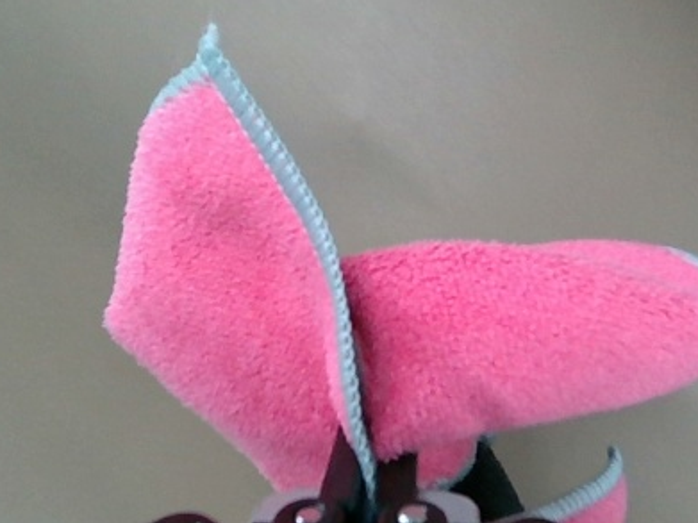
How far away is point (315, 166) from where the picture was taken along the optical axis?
0.41 metres

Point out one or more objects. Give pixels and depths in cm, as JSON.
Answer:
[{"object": "towel", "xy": [459, 329], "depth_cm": 15.6}]

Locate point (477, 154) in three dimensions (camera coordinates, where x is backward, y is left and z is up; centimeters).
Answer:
(-40.0, -7.6, 6.3)

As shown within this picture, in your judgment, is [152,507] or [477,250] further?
[152,507]

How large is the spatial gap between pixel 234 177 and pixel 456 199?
24.8 centimetres

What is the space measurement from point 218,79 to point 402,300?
0.238 feet

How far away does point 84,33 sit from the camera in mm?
433

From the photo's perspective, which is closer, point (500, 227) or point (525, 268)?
point (525, 268)

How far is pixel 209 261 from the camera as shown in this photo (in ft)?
0.57

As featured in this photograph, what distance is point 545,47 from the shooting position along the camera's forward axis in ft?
1.29

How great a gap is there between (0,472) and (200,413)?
335mm

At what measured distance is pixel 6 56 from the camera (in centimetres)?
44.1

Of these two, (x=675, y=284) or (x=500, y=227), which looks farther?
(x=500, y=227)

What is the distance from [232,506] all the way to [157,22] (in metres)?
0.29

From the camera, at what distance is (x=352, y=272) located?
17.1 cm

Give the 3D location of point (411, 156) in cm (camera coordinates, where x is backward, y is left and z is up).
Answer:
(-40.6, -3.8, 6.3)

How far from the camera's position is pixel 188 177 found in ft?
0.57

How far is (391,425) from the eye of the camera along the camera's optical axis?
0.15 meters
